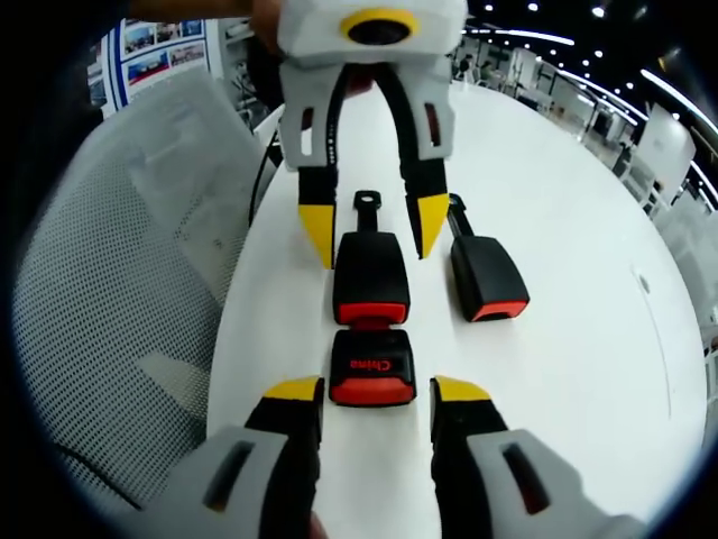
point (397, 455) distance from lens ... 5 in
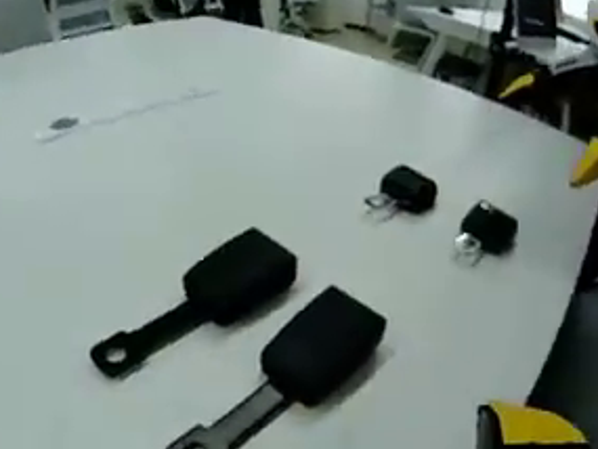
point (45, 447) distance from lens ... 8 in
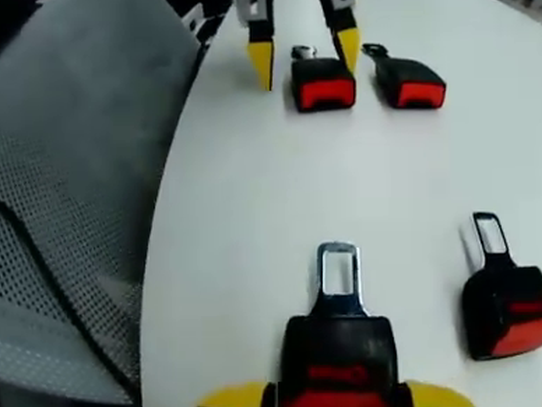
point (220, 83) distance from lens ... 12 in
